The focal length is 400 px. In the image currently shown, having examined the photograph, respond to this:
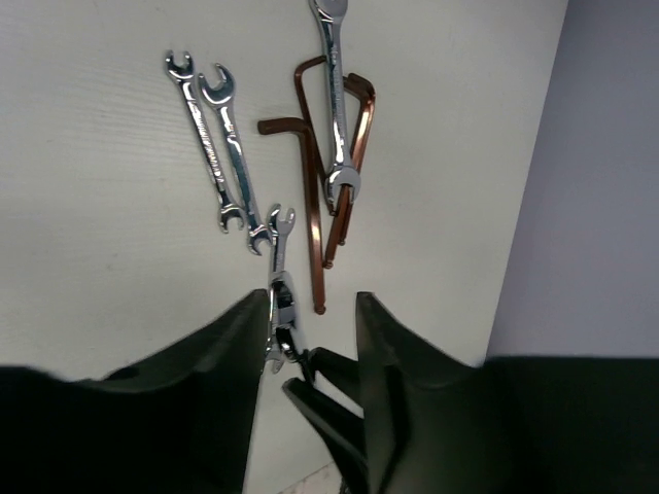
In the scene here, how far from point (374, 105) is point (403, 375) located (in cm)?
31.5

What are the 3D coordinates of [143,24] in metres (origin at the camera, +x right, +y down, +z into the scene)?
(-0.100, -0.126, 0.218)

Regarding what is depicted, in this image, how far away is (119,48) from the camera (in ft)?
0.70

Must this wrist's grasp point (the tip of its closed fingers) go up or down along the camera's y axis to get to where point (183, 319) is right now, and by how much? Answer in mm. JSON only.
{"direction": "down", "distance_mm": 30}

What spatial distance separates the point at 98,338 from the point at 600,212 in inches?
25.92

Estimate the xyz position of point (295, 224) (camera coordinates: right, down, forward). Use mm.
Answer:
(-25, -23, 329)

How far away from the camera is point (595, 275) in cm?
60.5

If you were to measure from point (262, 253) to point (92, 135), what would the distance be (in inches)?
5.50

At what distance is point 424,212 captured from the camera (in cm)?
45.1

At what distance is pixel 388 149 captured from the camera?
382 mm

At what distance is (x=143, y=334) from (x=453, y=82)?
1.251 ft

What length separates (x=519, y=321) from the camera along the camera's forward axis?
692 millimetres

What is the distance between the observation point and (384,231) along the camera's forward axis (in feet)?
1.34

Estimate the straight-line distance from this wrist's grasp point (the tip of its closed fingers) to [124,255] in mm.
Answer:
152

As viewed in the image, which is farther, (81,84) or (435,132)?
(435,132)

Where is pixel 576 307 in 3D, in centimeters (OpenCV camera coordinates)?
(39.5, 8.5, 62.8)

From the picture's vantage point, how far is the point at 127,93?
22.2cm

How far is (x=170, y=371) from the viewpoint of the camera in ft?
0.24

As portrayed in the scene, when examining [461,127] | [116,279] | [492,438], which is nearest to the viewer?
[492,438]

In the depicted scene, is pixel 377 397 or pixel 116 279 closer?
pixel 377 397

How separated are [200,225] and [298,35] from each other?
152 millimetres

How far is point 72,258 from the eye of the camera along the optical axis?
0.23 metres

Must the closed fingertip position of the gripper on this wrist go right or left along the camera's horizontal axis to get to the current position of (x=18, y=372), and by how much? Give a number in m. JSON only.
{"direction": "left", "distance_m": 0.021}

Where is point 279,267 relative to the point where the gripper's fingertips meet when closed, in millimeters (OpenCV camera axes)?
(-32, -6, 180)

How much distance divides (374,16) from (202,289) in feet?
0.84

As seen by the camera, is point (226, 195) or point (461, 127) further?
point (461, 127)

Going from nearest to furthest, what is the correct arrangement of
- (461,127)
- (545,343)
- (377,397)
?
(377,397), (461,127), (545,343)
